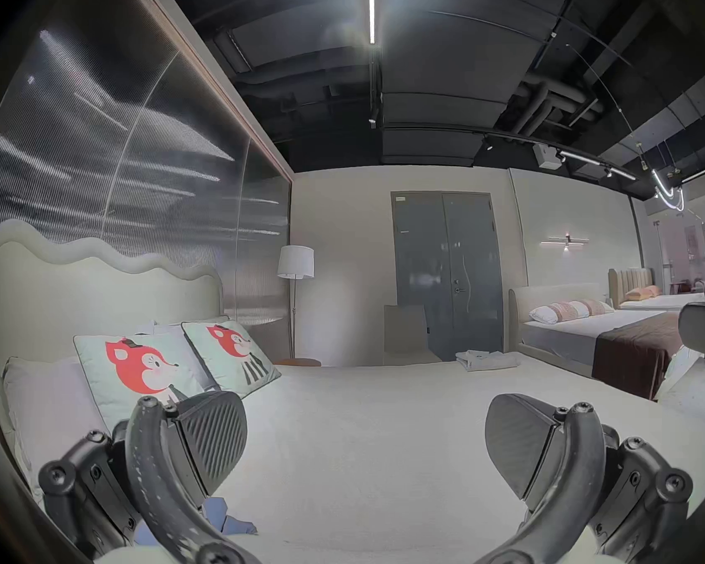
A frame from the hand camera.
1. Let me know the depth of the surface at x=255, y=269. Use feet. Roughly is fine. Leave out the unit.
7
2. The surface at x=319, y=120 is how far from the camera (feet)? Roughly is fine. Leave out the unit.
11
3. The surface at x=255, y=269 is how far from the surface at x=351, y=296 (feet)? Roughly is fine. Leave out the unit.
4
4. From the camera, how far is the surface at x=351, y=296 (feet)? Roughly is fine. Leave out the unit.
10
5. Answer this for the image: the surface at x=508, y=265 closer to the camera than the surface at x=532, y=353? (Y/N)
N.
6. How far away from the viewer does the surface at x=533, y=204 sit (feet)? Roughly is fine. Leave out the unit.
9
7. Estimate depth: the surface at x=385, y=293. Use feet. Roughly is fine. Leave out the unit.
10
